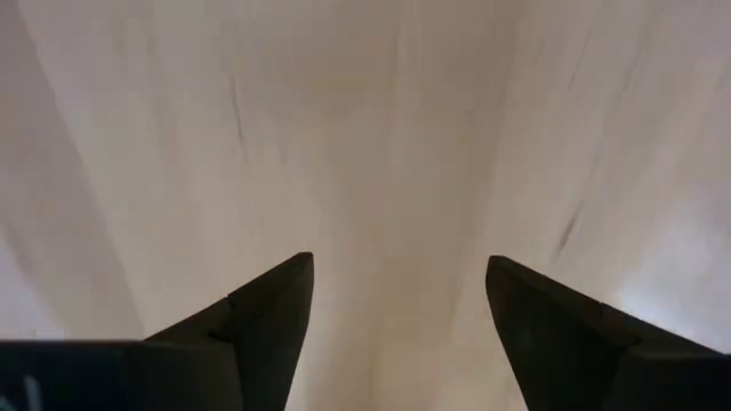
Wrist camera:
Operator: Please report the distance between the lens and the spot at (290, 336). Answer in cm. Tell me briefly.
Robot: Maybe 8.5 centimeters.
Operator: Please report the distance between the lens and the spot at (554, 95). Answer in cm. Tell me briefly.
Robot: Maybe 16.1 centimeters.
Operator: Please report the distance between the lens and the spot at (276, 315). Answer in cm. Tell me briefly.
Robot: Maybe 7.7 centimeters.
